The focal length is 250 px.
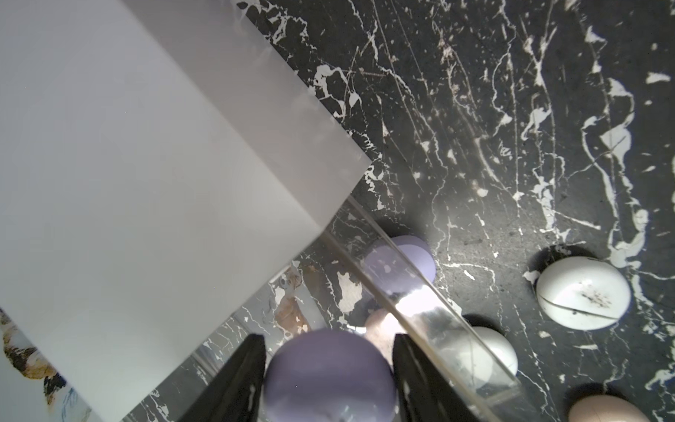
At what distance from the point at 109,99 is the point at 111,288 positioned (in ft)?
0.217

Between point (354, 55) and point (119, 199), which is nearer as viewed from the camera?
point (119, 199)

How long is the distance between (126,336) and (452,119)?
0.216 meters

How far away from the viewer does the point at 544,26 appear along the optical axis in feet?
0.510

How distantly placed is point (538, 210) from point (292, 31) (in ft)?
0.725

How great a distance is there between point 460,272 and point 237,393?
0.193 meters

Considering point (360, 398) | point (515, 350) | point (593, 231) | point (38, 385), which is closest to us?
point (360, 398)

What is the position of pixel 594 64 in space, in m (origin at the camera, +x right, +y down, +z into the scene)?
(0.158, -0.084, 0.156)

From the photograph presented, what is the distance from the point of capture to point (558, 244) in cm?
18.8

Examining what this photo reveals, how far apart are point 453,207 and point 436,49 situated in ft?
0.351

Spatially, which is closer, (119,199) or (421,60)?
(119,199)

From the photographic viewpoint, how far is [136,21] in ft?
0.209

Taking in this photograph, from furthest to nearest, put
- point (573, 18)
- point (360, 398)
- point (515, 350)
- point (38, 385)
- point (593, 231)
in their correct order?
point (38, 385) → point (515, 350) → point (593, 231) → point (573, 18) → point (360, 398)

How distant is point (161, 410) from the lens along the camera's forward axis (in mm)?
370

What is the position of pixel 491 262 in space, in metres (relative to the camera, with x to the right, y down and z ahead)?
(0.122, 0.038, 0.202)

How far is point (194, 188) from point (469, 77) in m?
0.183

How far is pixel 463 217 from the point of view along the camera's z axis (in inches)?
7.77

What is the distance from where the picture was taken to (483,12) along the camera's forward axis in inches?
6.29

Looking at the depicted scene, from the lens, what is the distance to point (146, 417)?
385mm

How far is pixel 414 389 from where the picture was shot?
0.077 m

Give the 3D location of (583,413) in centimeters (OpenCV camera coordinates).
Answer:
(19.7, 15.2, 20.7)

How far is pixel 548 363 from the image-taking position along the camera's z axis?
21.5 cm

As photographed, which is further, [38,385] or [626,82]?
[38,385]
